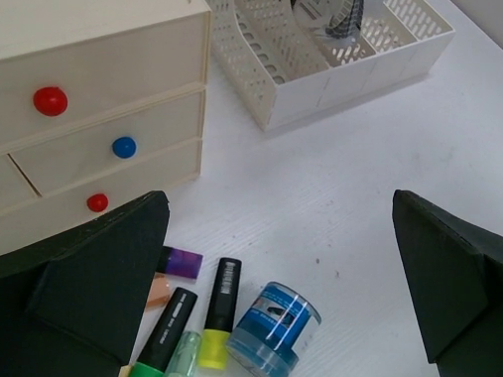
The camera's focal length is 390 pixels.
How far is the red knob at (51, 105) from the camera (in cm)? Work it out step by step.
Actual size ≈ 1.9 cm
Opposite edges: (47, 88), (54, 116)
Size in pixels = √((54 − 47)² + (116 − 88)²) = 29 px
Depth = focal length × actual size ÷ size in pixels = 390 × 1.9 ÷ 29 = 25.6 cm
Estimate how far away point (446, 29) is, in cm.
59.2
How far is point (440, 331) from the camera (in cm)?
10.0
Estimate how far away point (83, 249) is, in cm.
9.1
